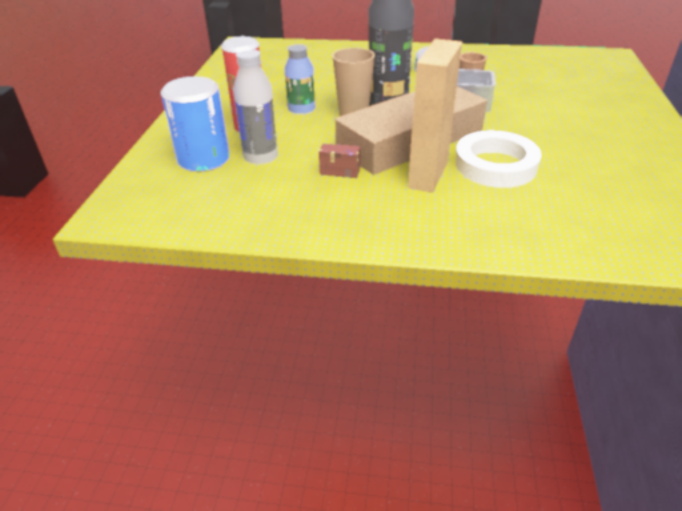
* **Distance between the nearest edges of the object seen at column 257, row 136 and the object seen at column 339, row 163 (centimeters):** 7
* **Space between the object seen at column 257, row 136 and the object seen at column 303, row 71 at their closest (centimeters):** 12
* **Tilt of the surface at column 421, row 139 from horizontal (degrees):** 90
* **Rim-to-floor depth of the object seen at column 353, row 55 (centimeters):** 9
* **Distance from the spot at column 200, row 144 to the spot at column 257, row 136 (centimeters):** 8
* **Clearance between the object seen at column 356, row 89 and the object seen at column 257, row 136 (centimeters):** 13
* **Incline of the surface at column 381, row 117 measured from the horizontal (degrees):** 0
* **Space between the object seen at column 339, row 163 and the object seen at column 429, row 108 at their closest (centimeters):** 7
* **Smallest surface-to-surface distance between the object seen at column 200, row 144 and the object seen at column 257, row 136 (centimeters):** 2
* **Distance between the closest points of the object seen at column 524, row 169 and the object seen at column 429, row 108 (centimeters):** 1
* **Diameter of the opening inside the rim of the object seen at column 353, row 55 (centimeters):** 6
